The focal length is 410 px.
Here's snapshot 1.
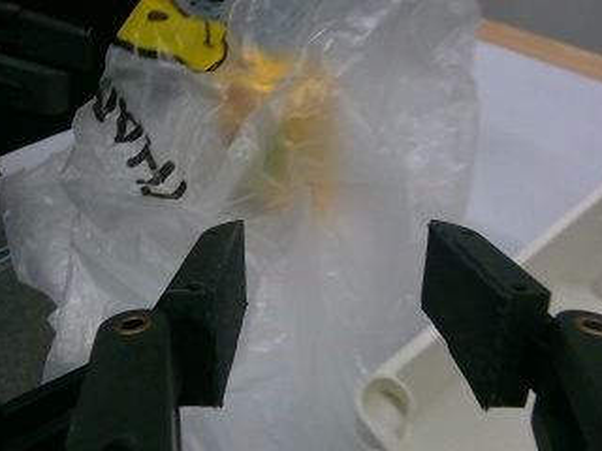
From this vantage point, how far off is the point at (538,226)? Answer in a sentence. That's 0.280 metres.
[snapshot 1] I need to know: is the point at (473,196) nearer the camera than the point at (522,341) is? No
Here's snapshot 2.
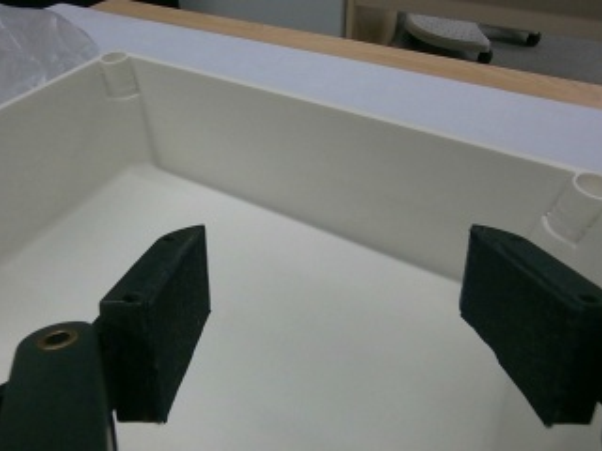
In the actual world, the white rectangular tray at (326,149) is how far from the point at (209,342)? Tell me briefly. Looks like 0.120 metres.
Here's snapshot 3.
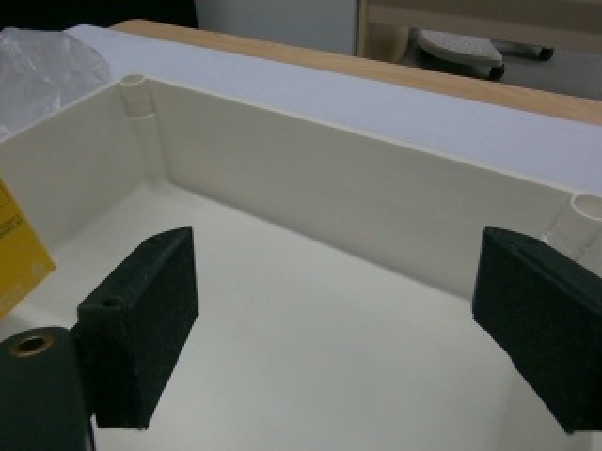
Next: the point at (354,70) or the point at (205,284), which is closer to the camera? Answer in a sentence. The point at (205,284) is the nearer one.
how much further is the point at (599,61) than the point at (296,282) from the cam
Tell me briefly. Close to 1.616 metres.
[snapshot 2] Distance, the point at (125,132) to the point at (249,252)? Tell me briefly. Approximately 0.128 metres.
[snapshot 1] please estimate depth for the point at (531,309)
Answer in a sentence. I'd estimate 0.071 metres.
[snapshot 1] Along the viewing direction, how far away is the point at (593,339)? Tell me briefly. Roughly 0.063 metres.
